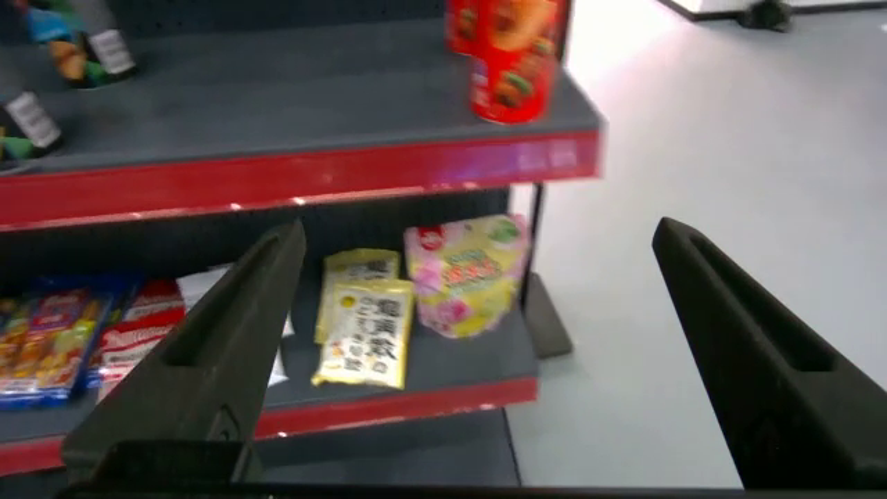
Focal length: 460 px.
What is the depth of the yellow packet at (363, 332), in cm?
71.1
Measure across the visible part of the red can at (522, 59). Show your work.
True size ≈ 6.8 cm
Opposite edges: (475, 56), (558, 63)
Apparent size = sqrt((558 - 475)^2 + (63 - 56)^2) = 83 px
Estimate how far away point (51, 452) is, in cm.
63.1
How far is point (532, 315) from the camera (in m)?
1.34
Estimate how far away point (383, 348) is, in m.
0.70
